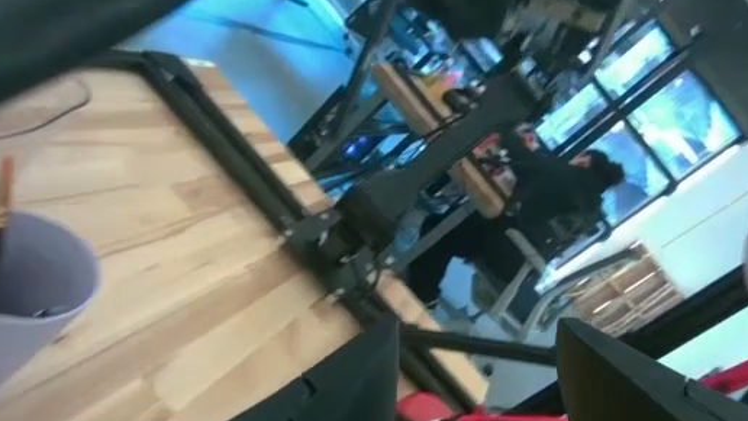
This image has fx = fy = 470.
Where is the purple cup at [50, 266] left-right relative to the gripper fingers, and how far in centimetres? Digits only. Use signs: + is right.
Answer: -25.5
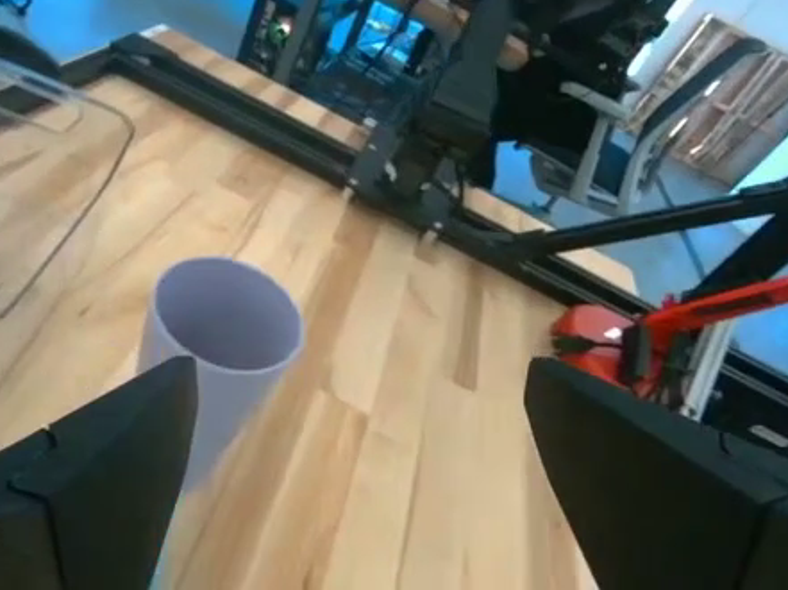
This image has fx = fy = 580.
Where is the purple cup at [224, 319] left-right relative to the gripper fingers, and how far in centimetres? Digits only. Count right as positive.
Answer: -6.5
